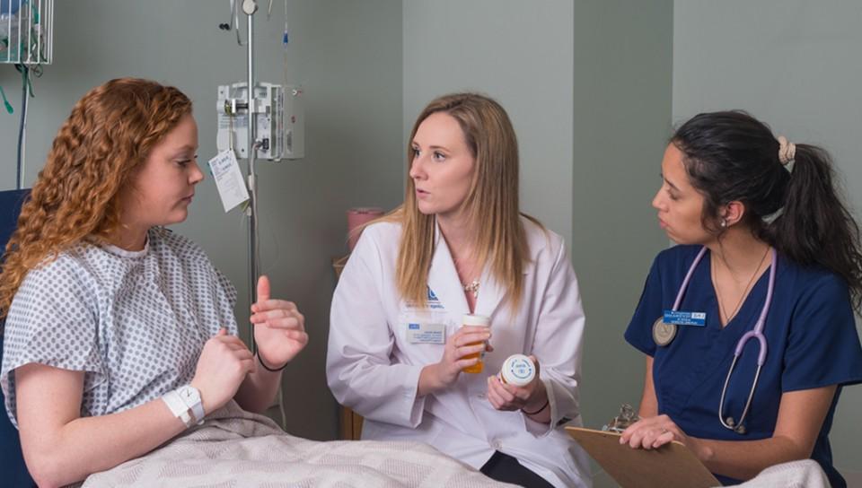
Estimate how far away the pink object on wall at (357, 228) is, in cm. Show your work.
Opposite edges: (382, 210), (348, 249)
Physical span ≈ 17.0 cm
Apparent span = √((382 - 348)² + (249 - 210)²) = 52 px
Focal length ≈ 1010 px
Distance from the camera = focal length · physical span / apparent span = 1010 · 17.0 / 52 = 330.2 cm
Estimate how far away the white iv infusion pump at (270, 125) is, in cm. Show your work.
Opposite edges: (217, 121), (304, 121)
Physical span ≈ 24.5 cm
Apparent span = 304 - 217 = 87 px
Distance from the camera = focal length · physical span / apparent span = 1010 · 24.5 / 87 = 284.4 cm
